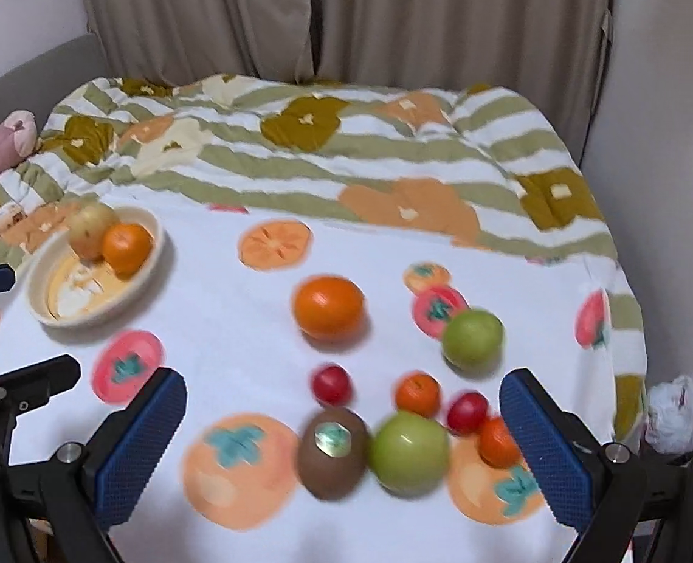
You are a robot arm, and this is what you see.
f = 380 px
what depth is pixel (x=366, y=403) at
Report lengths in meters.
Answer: Approximately 0.28 meters.
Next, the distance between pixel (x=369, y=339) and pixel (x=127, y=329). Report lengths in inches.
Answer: Approximately 9 inches.
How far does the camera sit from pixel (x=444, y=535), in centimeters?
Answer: Approximately 21 centimeters.
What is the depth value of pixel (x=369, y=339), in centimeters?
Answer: Approximately 32 centimeters.
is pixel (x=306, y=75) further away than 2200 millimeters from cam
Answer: No.
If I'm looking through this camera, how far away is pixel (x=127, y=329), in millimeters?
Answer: Approximately 328 millimeters.
